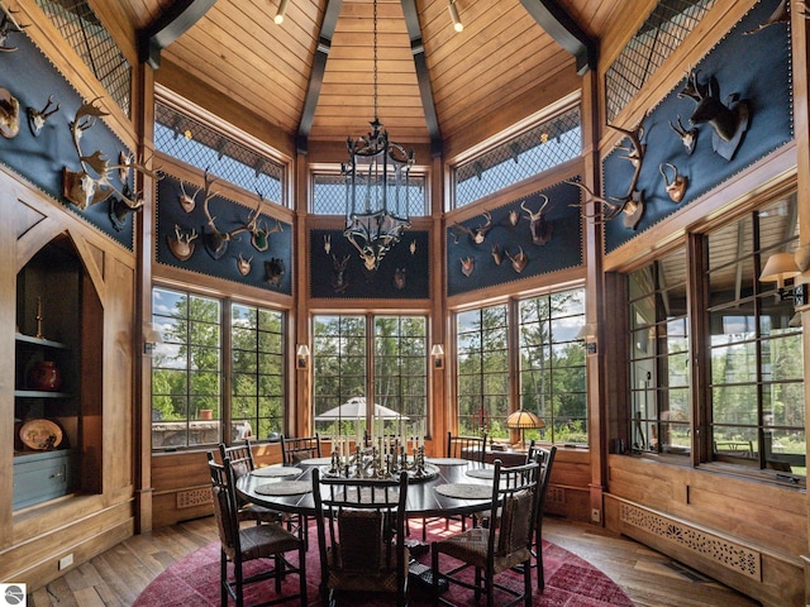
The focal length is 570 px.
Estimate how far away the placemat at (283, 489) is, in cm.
375.7
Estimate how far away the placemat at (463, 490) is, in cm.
359.3
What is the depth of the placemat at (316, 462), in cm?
485.9
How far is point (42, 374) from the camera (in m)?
4.566
